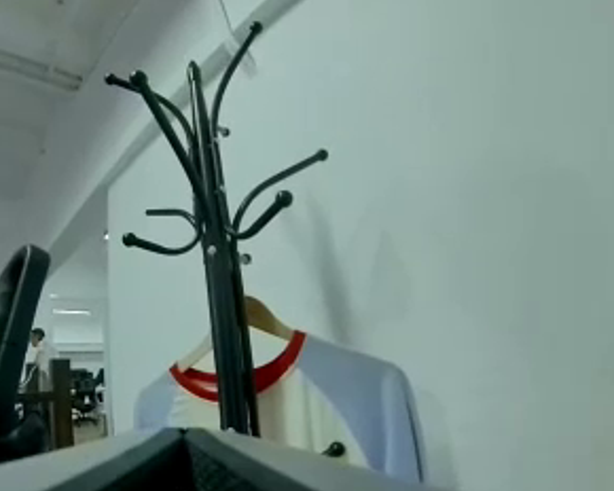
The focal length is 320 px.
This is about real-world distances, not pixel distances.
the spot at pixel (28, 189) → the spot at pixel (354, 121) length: 4.1 meters.
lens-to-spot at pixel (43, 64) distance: 1.8 meters.
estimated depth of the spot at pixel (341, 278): 0.7 meters.
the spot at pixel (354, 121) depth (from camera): 0.7 meters.
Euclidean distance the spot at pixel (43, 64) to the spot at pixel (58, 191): 1.1 meters.
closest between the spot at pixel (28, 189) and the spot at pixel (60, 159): The spot at pixel (60, 159).
